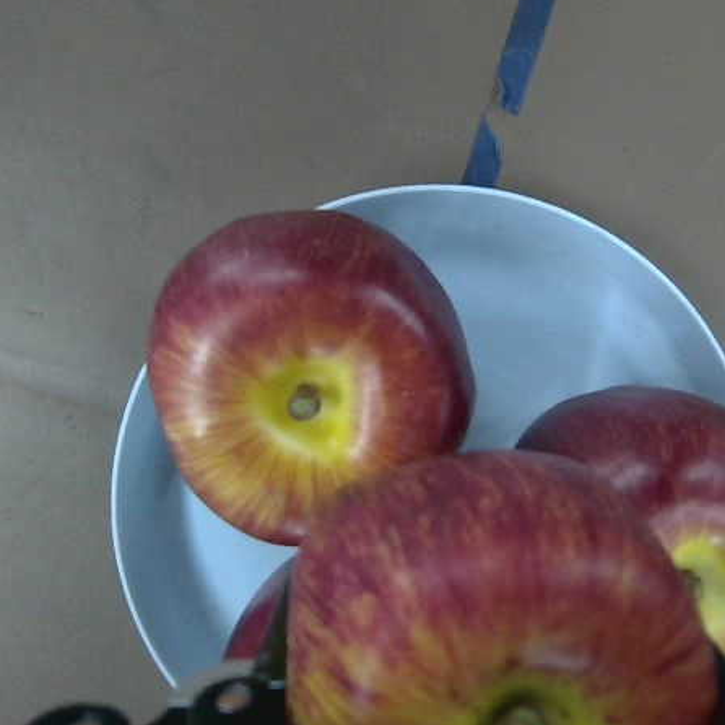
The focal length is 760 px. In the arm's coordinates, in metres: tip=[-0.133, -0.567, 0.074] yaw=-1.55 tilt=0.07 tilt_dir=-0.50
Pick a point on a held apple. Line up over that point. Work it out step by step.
Held apple: at (499, 599)
Where the gripper would land: (450, 517)
Offset right in the image ≈ -0.002 m
Offset up in the image ≈ 0.023 m (as if seen from straight overhead; perspective puts the point's pixel below the landing spot)
Image right, in the arm's axes = (cos(yaw), sin(yaw)) = (cos(-1.55), sin(-1.55)) = (0.021, -1.000)
Image up, in the arm's axes = (-sin(yaw), cos(yaw)) = (1.000, 0.021)
Move = offset right * image right + offset up * image up = -0.002 * (0.021, -1.000) + 0.023 * (1.000, 0.021) = (0.023, 0.002) m
Target = tip + move = (-0.133, -0.567) + (0.023, 0.002) = (-0.110, -0.565) m
Distance to move = sqrt(0.023^2 + 0.002^2) = 0.023 m
Already lined up (within 0.02 m)? 0.023 >= 0.02, so no
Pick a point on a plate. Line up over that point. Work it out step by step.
Plate: at (579, 296)
Where the gripper would land: (450, 517)
Offset right in the image ≈ 0.037 m
Offset up in the image ≈ 0.066 m
Image right, in the arm's axes = (cos(yaw), sin(yaw)) = (cos(-1.55), sin(-1.55)) = (0.021, -1.000)
Image up, in the arm's axes = (-sin(yaw), cos(yaw)) = (1.000, 0.021)
Move = offset right * image right + offset up * image up = 0.037 * (0.021, -1.000) + 0.066 * (1.000, 0.021) = (0.067, -0.036) m
Target = tip + move = (-0.133, -0.567) + (0.067, -0.036) = (-0.066, -0.603) m
Distance to move = sqrt(0.067^2 + (-0.036)^2) = 0.076 m
Already lined up (within 0.02 m)? 0.076 >= 0.02, so no
